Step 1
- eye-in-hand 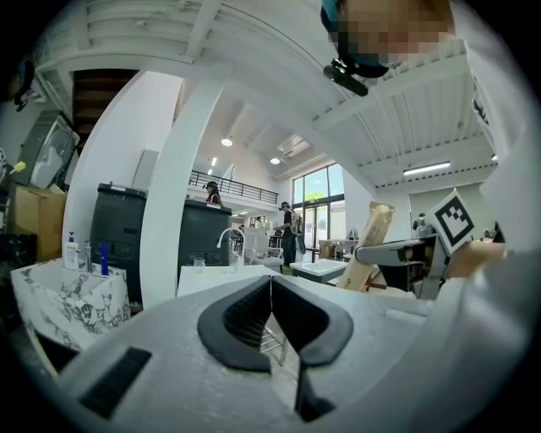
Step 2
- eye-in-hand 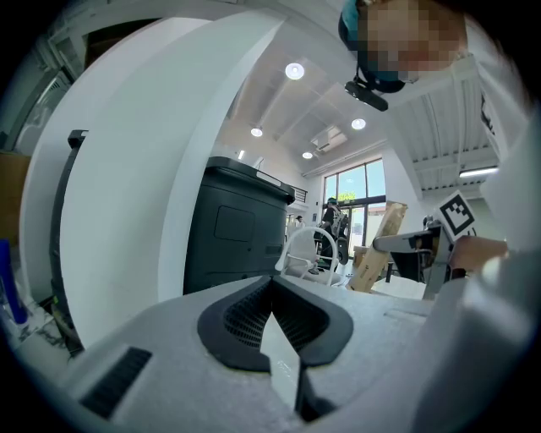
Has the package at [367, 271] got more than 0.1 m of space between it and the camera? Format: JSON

{"answer": true}

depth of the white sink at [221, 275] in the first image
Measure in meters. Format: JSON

{"answer_m": 0.88}

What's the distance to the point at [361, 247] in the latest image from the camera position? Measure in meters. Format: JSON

{"answer_m": 3.86}

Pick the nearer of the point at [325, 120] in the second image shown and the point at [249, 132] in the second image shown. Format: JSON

{"answer": "point at [325, 120] in the second image shown"}

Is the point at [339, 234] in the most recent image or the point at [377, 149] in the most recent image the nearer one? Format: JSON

{"answer": "point at [339, 234] in the most recent image"}

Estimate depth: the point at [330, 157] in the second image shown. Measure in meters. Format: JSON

{"answer_m": 5.50}

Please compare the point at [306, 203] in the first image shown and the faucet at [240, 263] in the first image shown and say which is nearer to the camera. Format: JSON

{"answer": "faucet at [240, 263] in the first image shown"}

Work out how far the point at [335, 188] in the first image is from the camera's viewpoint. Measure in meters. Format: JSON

{"answer_m": 5.44}

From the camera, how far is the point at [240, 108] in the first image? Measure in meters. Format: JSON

{"answer_m": 3.93}

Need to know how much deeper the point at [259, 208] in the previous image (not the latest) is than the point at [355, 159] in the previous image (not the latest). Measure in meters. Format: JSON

{"answer_m": 4.37}

